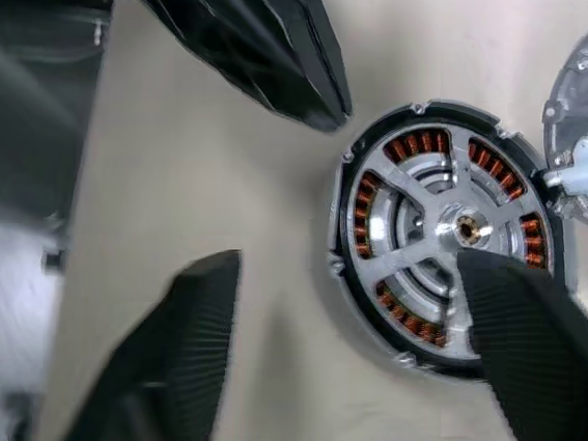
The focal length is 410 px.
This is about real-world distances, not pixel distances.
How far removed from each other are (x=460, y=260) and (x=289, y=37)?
0.219 ft

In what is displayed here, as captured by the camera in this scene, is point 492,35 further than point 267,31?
Yes

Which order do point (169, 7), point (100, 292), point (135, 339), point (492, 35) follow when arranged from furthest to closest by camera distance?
point (492, 35)
point (100, 292)
point (169, 7)
point (135, 339)

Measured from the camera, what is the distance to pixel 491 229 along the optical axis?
0.450 feet

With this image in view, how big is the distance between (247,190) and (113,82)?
0.193ft

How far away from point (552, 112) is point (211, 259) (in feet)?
0.398

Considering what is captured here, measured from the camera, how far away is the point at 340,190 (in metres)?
0.126

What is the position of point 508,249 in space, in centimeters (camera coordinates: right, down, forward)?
(7.3, 1.0, 13.8)

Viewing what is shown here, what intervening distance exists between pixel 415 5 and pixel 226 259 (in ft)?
0.504

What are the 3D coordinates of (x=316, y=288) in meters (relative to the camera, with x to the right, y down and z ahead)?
(0.008, 0.024, 0.142)

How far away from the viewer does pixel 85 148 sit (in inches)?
5.28

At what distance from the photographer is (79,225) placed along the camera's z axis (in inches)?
5.08

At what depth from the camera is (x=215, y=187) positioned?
0.142 metres

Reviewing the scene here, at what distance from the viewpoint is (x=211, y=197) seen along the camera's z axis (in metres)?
0.141

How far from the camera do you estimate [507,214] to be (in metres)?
0.140

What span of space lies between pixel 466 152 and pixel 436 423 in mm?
94

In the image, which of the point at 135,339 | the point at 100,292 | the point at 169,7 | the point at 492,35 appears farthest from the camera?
the point at 492,35

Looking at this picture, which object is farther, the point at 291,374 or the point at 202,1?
the point at 291,374

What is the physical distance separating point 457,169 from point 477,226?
21 millimetres

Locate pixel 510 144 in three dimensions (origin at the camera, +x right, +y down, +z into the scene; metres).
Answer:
(0.077, -0.027, 0.144)

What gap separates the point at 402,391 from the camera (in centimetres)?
14.0

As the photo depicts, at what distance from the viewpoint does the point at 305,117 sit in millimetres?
98

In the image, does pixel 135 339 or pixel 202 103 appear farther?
pixel 202 103
